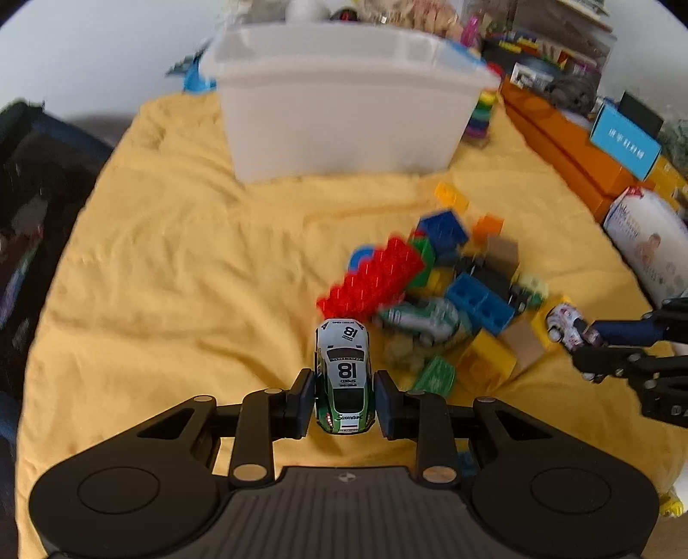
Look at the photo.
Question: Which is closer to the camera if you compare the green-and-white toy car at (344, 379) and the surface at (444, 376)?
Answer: green-and-white toy car at (344, 379)

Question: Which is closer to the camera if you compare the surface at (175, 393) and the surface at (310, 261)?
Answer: surface at (175, 393)

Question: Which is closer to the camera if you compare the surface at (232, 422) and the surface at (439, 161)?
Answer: surface at (232, 422)

